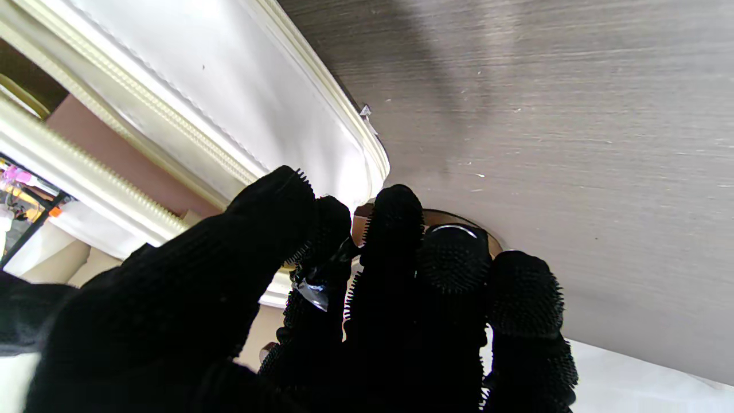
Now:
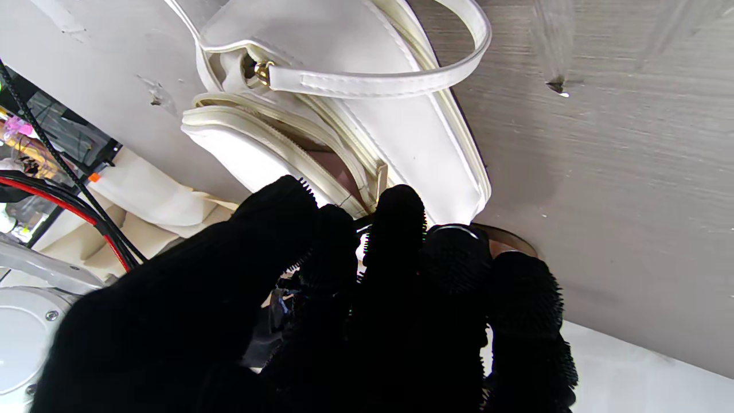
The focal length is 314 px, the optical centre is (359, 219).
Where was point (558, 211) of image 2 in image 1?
[499, 165]
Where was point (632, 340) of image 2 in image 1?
[664, 363]
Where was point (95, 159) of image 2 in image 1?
[59, 194]
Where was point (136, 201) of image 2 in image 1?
[102, 235]
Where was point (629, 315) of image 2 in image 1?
[651, 328]
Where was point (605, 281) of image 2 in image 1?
[602, 277]
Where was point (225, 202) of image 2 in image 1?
hidden
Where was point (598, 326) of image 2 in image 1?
[615, 347]
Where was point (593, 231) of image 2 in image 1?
[559, 192]
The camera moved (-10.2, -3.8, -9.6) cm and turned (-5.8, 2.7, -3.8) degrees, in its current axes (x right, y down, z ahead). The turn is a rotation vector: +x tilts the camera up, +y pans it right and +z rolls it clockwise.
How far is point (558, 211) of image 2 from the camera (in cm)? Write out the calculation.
In image 1: (499, 165)
Lens distortion: small
Without the rotation = (499, 165) rotated by (5.8, -2.7, 3.8) degrees = (489, 142)
Disparity in x = 489 - 558 = -69 px
Pixels from centre = 489 - 359 = 130 px
Depth = (focal length * move right - pixels from centre * move ahead) / disparity = (314 * (-10.2) - 130 * (-9.6)) / (-69) = (-3202.8 - (-1248)) / (-69) = -1954.8 / (-69) = 28.3 cm
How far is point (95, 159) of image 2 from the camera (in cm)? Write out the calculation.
In image 1: (59, 194)
Lens distortion: small
Without the rotation = (59, 194) rotated by (5.8, -2.7, 3.8) degrees = (27, 138)
Disparity in x = 27 - 95 = -68 px
Pixels from centre = 27 - 359 = -332 px
Depth = (focal length * move right - pixels from centre * move ahead) / disparity = (314 * (-10.2) - (-332) * (-9.6)) / (-68) = (-3202.8 - 3187.2) / (-68) = -6390 / (-68) = 94.0 cm
